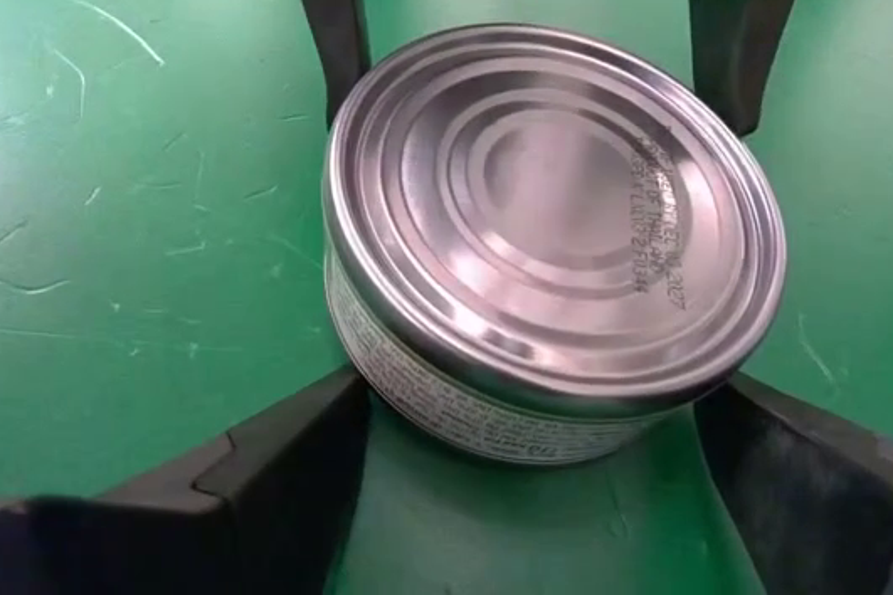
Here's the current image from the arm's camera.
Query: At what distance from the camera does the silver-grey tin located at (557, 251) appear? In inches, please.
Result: Around 3.5 in.
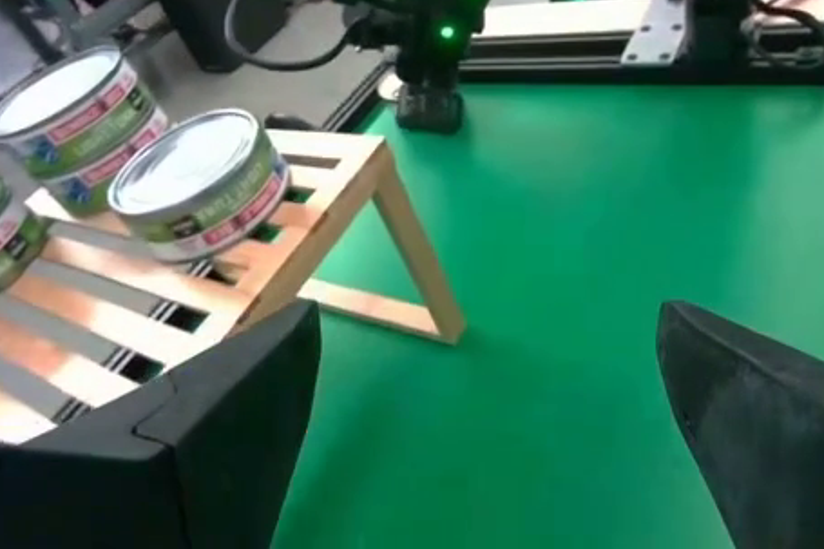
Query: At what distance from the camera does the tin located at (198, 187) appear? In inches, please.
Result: Around 10.6 in.
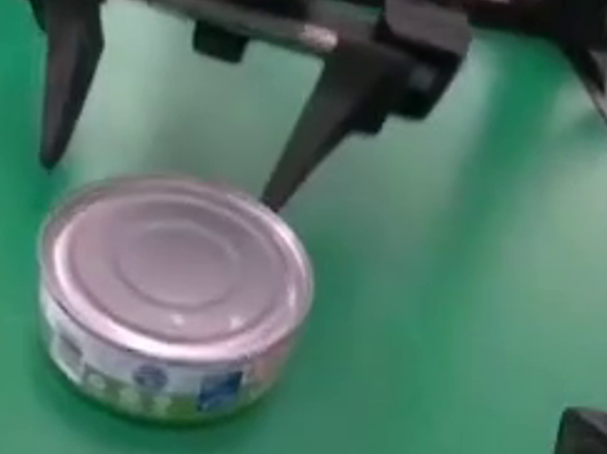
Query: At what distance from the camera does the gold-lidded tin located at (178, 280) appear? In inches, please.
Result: Around 9.8 in.
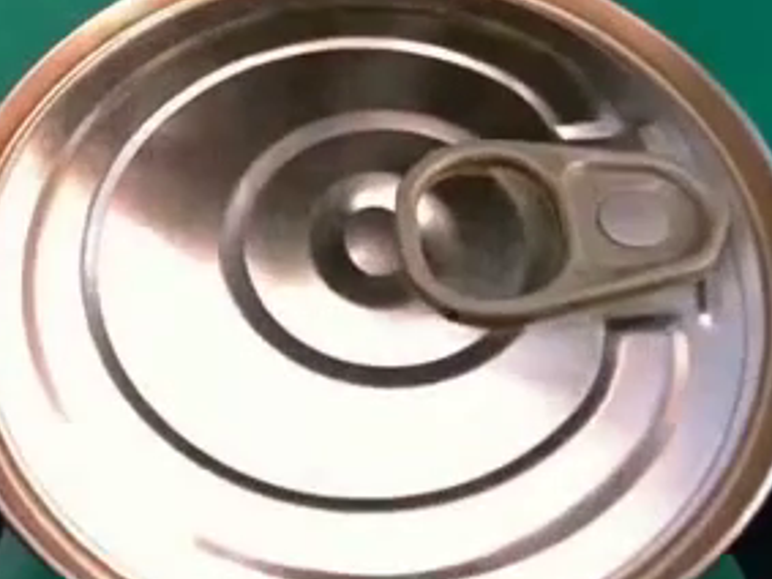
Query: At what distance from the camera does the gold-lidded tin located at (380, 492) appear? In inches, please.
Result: Around 3.0 in.
